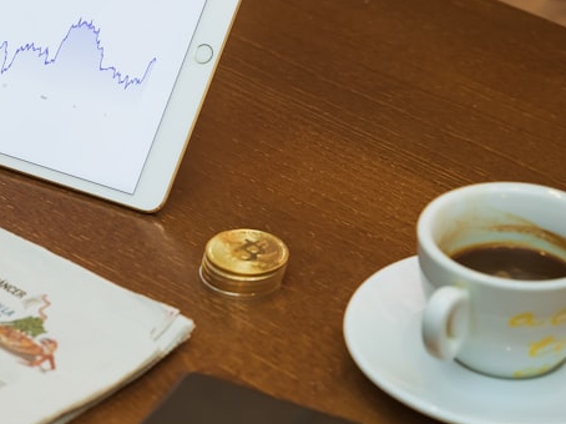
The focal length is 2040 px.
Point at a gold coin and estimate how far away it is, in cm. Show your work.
Location: (244, 262)
Edges: (201, 266), (287, 260)
Span in the image = √((287 − 201)² + (266 − 260)²) = 86 px
True span ≈ 4.3 cm
Depth = focal length × true span ÷ span in the image = 2040 × 4.3 ÷ 86 = 102.0 cm
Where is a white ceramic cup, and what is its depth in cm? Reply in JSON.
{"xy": [509, 302], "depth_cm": 91.3}
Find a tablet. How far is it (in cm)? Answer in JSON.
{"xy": [28, 6], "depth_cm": 112.6}
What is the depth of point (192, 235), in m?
1.064
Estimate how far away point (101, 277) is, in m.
1.024
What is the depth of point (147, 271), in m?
1.039
